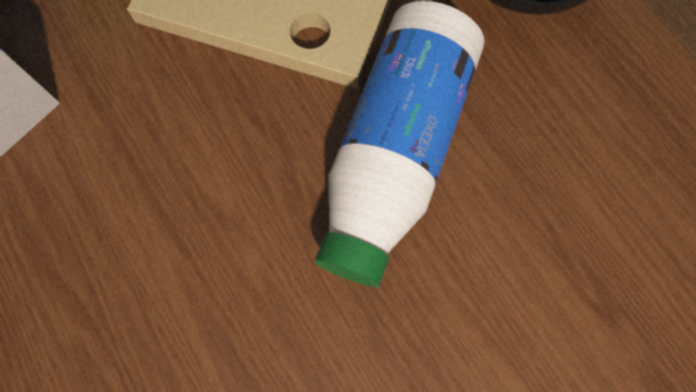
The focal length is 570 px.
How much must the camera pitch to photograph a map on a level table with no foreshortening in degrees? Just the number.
17
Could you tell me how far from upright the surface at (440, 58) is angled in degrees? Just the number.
73
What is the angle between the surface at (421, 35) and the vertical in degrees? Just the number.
77
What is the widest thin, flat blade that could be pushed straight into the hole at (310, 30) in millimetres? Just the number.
21
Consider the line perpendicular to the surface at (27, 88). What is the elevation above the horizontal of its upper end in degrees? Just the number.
0
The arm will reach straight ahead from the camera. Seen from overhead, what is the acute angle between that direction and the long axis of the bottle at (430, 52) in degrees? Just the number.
22
